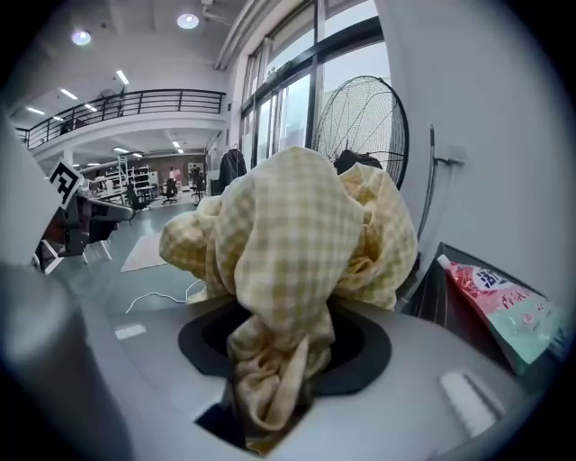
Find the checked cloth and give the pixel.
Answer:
(289, 269)

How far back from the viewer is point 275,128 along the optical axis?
1862mm

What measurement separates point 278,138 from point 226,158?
125.4 centimetres

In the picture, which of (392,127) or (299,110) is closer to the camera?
(392,127)

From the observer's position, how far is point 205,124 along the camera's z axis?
3.104m

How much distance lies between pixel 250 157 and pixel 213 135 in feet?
8.943

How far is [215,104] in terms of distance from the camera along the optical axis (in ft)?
9.897

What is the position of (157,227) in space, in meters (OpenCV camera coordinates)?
(-2.423, 0.047, 2.046)

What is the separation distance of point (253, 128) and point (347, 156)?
8.721ft

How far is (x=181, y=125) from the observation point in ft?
8.967

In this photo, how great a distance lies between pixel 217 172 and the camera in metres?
3.610

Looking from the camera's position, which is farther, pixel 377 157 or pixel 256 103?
pixel 256 103

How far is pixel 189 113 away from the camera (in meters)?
2.682

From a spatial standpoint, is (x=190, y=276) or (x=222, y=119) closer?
(x=190, y=276)

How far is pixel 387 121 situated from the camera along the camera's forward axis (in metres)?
0.558

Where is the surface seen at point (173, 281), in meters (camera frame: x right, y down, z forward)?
(-1.057, 0.540, 1.035)

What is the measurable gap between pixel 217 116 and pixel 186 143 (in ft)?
6.920

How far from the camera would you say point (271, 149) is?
2.045 meters
